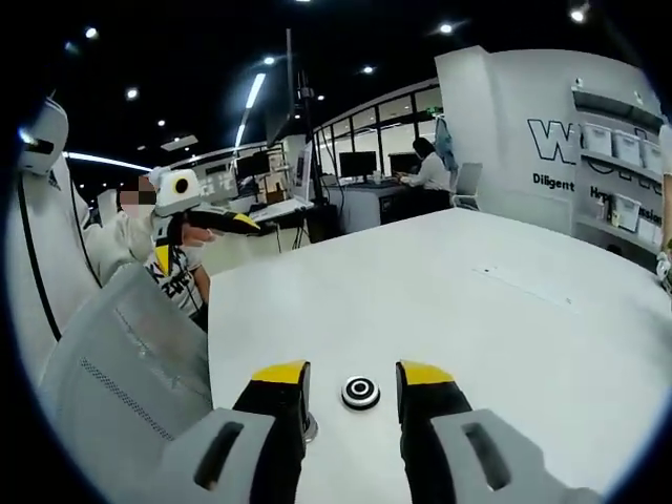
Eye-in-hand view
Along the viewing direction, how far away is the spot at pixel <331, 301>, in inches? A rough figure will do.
16 inches
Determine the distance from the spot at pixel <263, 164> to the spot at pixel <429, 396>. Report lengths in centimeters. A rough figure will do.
393 centimeters
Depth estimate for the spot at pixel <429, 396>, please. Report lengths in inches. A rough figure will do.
3 inches
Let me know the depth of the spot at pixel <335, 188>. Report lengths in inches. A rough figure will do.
103 inches
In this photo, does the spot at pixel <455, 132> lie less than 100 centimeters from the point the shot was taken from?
no
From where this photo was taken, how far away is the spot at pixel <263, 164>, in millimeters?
3334 millimeters
